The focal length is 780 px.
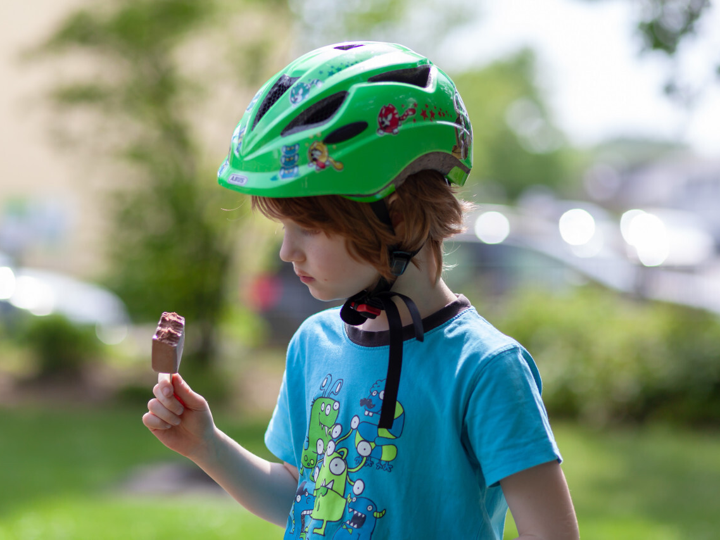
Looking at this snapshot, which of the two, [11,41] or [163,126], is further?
[11,41]

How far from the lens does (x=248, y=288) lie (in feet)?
32.7

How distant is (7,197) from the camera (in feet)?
68.1

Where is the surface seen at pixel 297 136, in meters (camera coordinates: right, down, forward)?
(-0.14, -0.30, 1.74)

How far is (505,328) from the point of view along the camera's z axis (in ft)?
31.9

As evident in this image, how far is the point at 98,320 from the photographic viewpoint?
10491 mm

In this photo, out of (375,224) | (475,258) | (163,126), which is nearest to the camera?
(375,224)

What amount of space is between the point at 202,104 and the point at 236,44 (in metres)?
0.81

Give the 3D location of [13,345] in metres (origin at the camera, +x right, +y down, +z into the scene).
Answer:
(-4.39, 0.96, 9.83)

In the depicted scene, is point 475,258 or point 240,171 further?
point 475,258

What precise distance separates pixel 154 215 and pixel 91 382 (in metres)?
2.19

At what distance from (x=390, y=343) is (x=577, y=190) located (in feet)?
243

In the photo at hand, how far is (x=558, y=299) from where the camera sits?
388 inches

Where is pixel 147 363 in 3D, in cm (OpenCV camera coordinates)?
(-262, 115, 959)

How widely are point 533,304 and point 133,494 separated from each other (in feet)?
18.3

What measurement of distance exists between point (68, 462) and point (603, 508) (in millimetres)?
4505

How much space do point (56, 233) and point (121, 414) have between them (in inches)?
533

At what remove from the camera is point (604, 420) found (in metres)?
8.36

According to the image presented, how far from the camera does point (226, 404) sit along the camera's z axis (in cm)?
881

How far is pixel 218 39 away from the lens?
932 cm

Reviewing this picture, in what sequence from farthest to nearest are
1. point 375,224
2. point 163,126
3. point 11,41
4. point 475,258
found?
point 11,41 → point 475,258 → point 163,126 → point 375,224

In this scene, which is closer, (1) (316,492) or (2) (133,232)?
(1) (316,492)

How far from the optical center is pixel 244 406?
879cm
